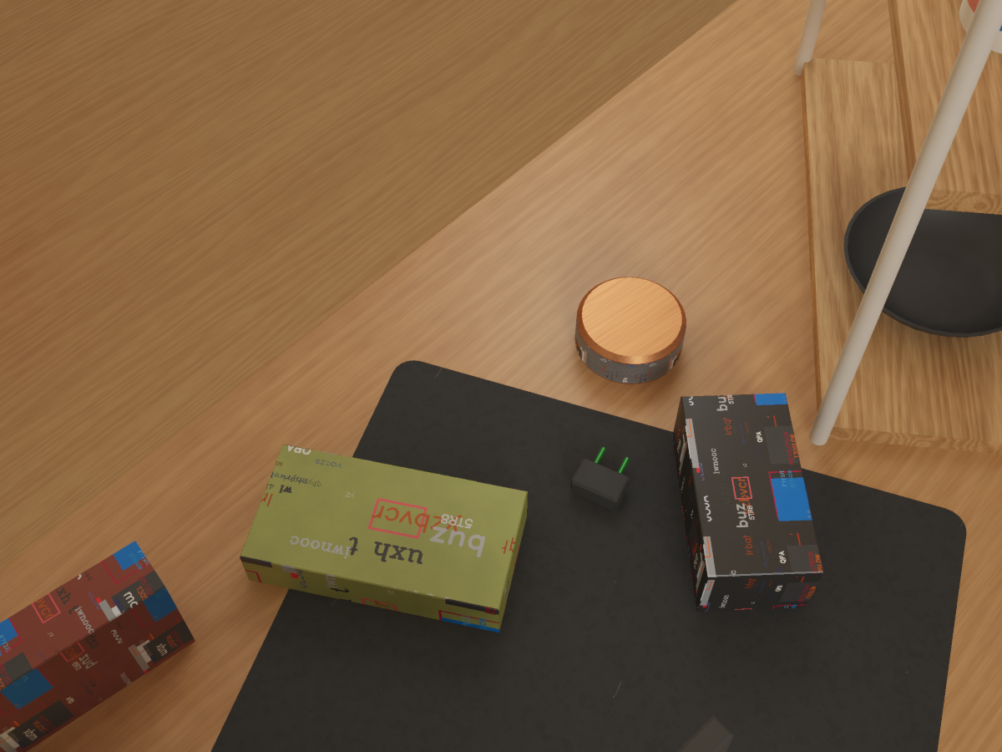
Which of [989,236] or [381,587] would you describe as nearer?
[381,587]

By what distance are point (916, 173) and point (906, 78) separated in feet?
0.32

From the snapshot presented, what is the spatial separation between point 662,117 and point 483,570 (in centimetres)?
50.0

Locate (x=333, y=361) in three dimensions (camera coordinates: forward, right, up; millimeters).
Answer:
(940, -132, 12)

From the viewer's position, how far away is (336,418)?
909 millimetres

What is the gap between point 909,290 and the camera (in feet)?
3.12

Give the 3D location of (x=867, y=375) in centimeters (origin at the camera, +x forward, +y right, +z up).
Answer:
(91.0, 28.0, 0.0)

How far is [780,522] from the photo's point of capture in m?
0.79

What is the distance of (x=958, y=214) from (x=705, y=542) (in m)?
0.39

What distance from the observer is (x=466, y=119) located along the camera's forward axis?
96.20 inches

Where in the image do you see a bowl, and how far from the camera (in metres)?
[933, 267], 0.965 metres

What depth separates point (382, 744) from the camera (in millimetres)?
767

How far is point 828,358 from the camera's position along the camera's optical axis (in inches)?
36.19

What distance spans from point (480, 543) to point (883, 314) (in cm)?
38.1

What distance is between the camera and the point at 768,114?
3.597 ft

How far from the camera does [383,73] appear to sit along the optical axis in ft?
8.28

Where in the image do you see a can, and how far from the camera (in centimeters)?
(630,330), 91.2 centimeters

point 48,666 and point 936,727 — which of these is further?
point 936,727

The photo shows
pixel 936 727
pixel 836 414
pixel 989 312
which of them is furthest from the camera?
pixel 989 312
